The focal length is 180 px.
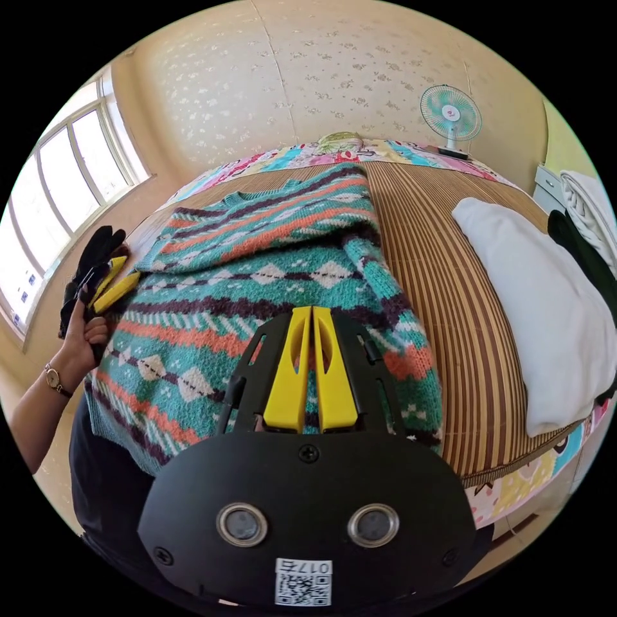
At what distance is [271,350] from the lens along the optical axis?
8.7 centimetres

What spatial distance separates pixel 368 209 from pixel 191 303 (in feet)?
0.922

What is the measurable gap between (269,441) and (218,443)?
17mm

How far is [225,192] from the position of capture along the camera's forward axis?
584 millimetres

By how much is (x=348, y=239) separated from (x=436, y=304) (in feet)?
0.418

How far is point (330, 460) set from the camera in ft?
0.139

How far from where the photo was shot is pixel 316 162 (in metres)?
0.665

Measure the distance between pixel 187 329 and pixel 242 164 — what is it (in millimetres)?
1475

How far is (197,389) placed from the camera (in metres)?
0.150

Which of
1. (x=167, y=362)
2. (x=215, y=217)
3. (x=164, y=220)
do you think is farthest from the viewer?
(x=164, y=220)

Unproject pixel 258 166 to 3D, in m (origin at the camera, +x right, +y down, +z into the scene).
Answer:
(-0.284, -0.849, 0.800)

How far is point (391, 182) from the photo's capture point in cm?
38.5

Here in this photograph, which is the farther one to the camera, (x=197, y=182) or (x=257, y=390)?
(x=197, y=182)

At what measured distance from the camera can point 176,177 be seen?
4.447 feet

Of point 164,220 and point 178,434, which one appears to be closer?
point 178,434

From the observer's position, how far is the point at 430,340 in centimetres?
15.4

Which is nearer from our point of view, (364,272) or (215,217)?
(364,272)

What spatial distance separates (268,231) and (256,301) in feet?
0.353

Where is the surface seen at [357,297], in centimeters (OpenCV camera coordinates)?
(4.7, -1.7, 16.9)

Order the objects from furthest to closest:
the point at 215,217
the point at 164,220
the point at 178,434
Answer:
the point at 164,220, the point at 215,217, the point at 178,434

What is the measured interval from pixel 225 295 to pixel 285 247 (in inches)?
4.08

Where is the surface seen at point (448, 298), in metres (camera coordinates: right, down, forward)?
(0.164, -0.020, 0.173)

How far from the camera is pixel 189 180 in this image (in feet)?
4.702
